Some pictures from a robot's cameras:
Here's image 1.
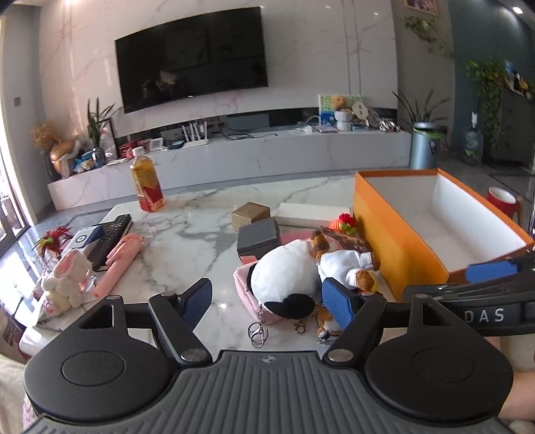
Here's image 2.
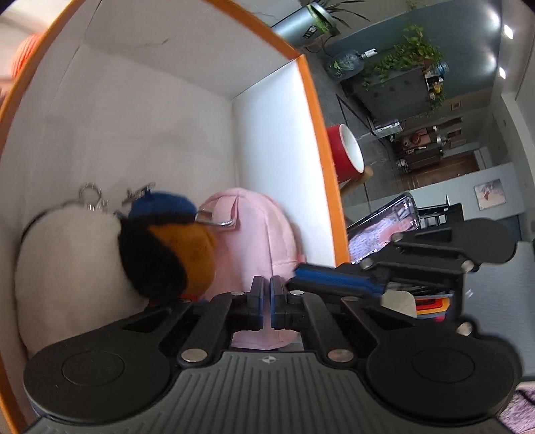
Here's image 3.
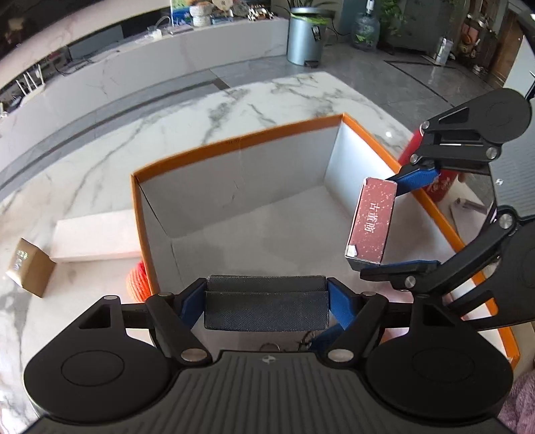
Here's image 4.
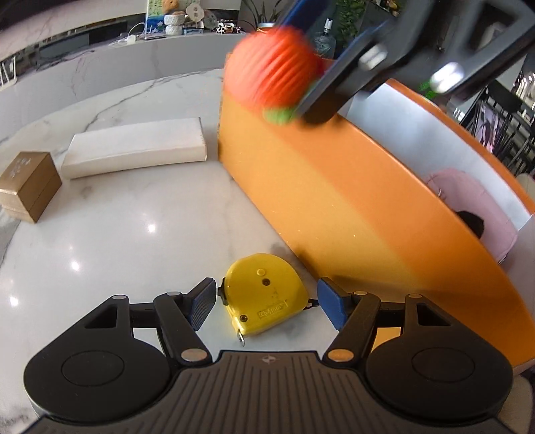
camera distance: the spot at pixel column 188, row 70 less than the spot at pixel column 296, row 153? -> no
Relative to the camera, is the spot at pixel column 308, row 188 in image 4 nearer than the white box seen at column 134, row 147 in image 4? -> yes
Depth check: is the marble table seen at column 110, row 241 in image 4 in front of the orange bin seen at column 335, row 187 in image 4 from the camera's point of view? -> no
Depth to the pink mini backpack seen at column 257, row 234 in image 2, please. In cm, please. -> 14 cm
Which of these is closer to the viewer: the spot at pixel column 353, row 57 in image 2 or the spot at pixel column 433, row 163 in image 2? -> the spot at pixel column 353, row 57 in image 2
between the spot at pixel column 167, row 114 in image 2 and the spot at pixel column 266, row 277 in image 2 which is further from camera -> the spot at pixel column 167, row 114 in image 2
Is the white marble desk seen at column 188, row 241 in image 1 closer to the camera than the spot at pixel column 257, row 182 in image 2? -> no
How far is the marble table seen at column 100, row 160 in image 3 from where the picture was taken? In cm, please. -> 33 cm
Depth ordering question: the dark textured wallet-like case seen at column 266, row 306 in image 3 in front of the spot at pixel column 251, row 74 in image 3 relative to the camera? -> yes
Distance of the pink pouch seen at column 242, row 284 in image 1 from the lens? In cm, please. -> 31 cm
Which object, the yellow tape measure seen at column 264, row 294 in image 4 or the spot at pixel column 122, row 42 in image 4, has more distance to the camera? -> the spot at pixel column 122, row 42 in image 4
